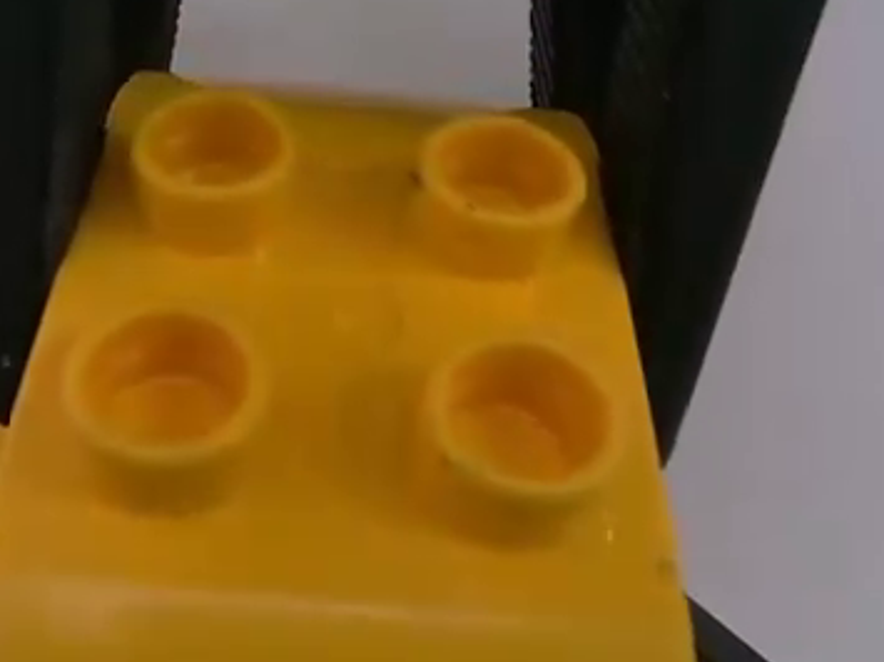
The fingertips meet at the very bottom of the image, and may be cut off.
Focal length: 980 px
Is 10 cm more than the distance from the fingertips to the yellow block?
Yes.

